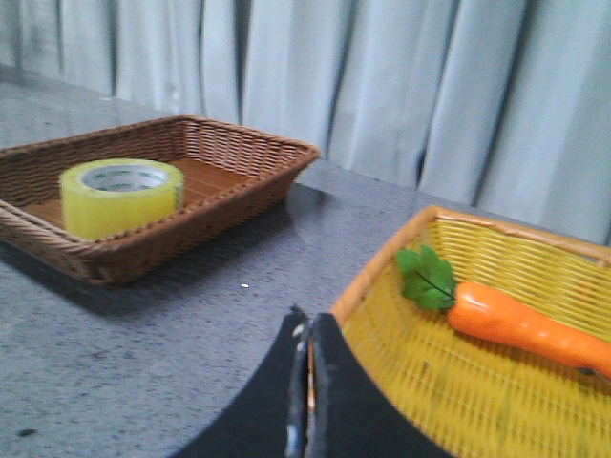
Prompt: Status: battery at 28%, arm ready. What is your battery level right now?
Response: It's at 28%

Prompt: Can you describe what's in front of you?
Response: I see a speckled grey surface with a brown tray on the left holding a roll of yellow tape. On the right is a yellow woven basket with an orange carrot with a green top in it. Pale curtains hang in the background, and the dark tips of my gripper show at the bottom.

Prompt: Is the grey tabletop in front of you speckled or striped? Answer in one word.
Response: Speckled

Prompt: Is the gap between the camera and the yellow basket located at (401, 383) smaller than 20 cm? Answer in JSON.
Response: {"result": false}

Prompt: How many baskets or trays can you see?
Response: Two of them

